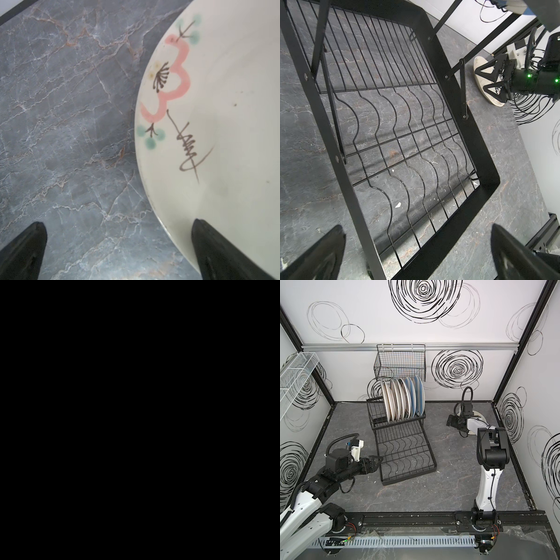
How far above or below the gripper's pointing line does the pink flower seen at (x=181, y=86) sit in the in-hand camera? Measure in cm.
6.9 up
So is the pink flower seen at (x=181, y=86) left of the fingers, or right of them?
right
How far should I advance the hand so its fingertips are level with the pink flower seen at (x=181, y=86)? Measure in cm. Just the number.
5.2
